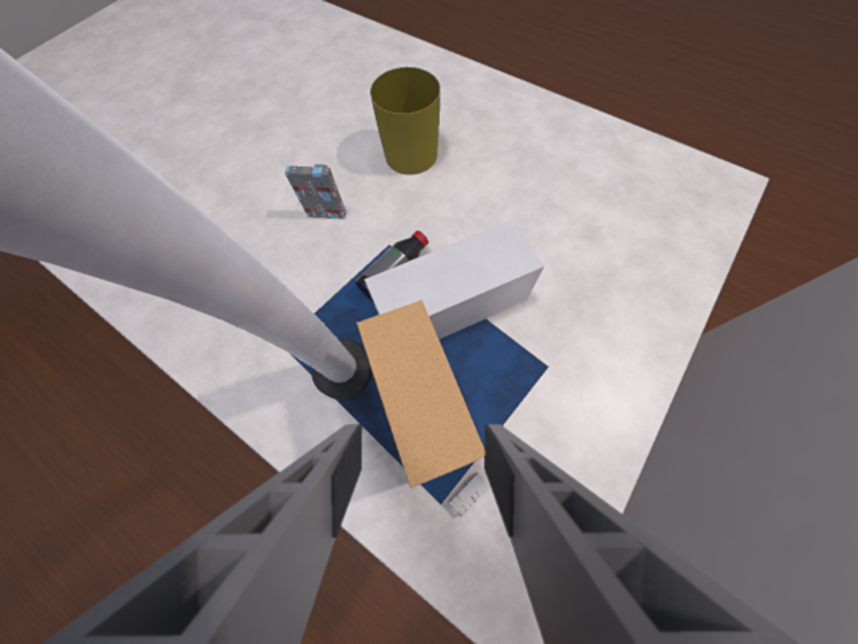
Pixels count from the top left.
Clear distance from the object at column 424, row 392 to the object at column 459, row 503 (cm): 2.0 cm
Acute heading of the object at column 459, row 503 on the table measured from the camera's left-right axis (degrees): 43°
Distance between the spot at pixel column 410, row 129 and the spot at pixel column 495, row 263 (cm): 29.3 cm
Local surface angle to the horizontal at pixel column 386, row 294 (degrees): 0°
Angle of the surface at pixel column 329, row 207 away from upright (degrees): 0°
